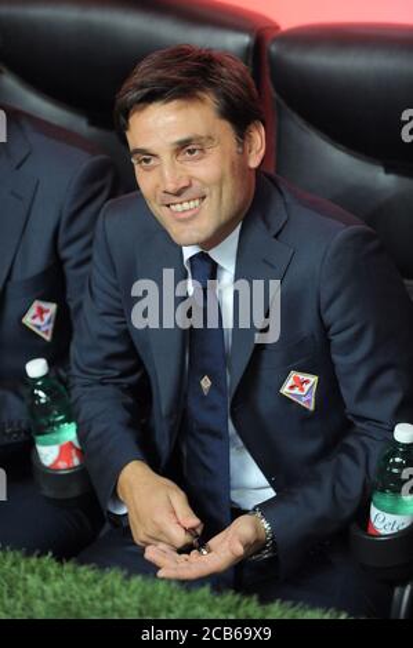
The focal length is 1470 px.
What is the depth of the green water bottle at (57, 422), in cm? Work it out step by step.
Opposite edges: (40, 358), (62, 472)
True span: about 17.8 cm
Span in pixels = sqrt((62 - 40)^2 + (472 - 358)^2) = 116 px
Depth = focal length * true span / span in pixels = 1470 * 17.8 / 116 = 225.6 cm
